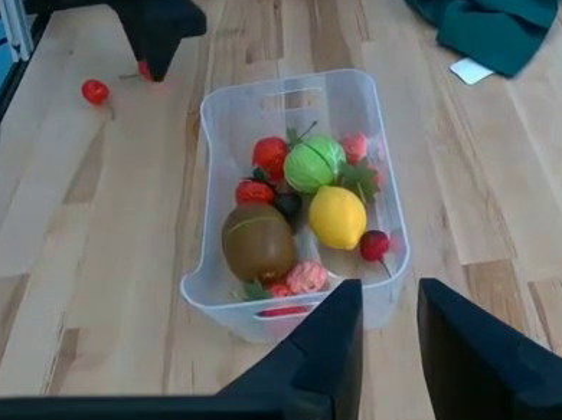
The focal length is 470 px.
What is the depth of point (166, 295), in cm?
36.7
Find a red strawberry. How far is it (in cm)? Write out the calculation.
Position in the image: (254, 193)
Edge pixels: (235, 192), (274, 192)
Span in the image = 274 - 235 = 39 px
True span ≈ 3.2 cm
Depth = focal length * true span / span in the image = 470 * 3.2 / 39 = 38.6 cm
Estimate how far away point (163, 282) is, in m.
0.374
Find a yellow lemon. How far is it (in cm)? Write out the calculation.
Position in the image: (337, 217)
Edge pixels: (311, 205), (363, 231)
Span in the image = sqrt((363 - 311)^2 + (231 - 205)^2) = 58 px
True span ≈ 4.4 cm
Depth = focal length * true span / span in the image = 470 * 4.4 / 58 = 35.7 cm
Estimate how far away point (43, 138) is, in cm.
48.7
